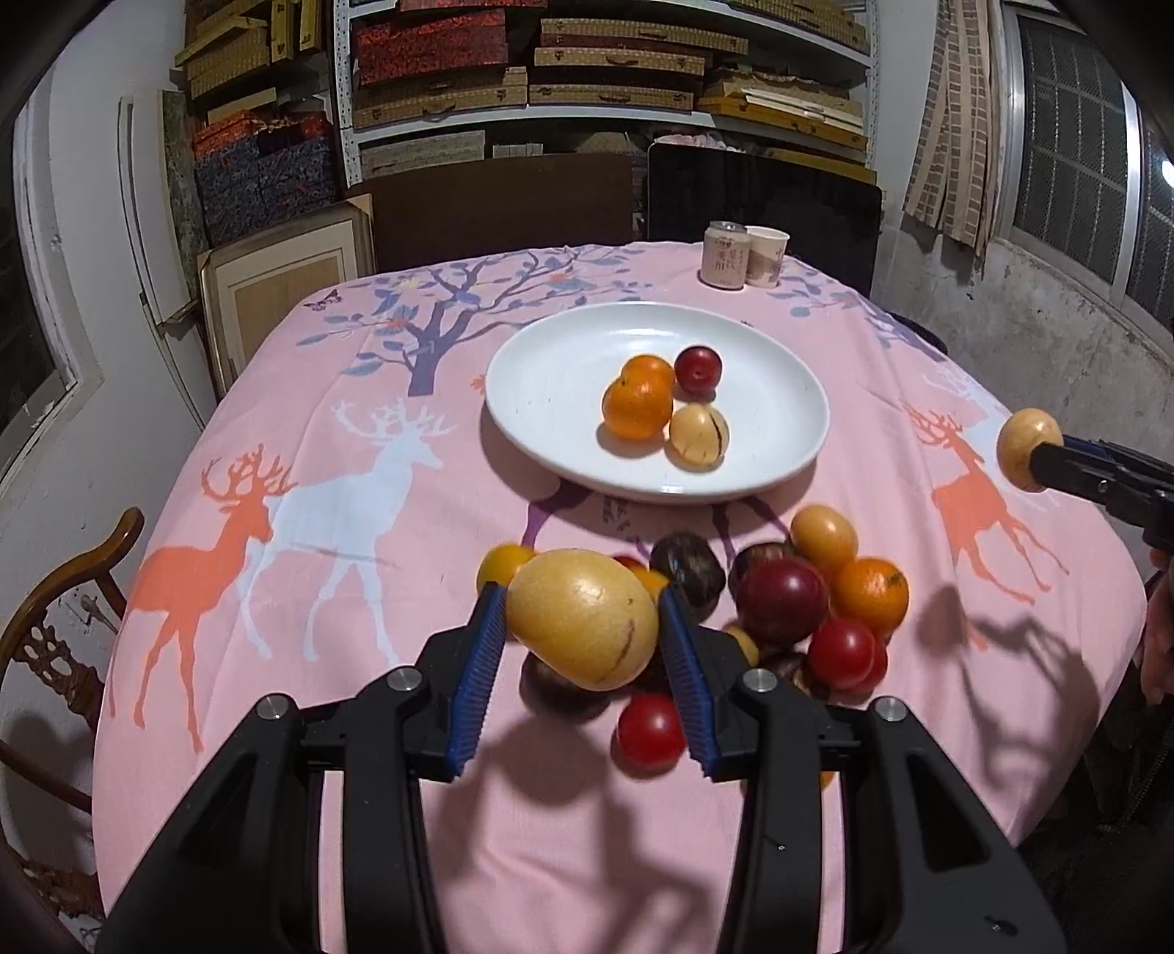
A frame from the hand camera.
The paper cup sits 53.1 cm from the camera.
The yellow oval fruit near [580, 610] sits 10.5 cm from the camera.
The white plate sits 36.2 cm from the camera.
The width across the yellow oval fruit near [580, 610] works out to 4.1 cm.
